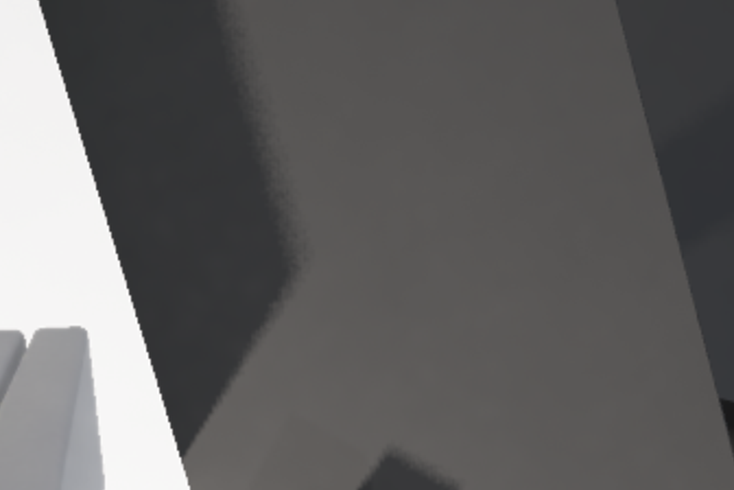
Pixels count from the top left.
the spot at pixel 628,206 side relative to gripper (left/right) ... right
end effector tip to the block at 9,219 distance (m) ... 0.18
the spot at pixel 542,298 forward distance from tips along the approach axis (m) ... 0.25
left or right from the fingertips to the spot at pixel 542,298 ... right
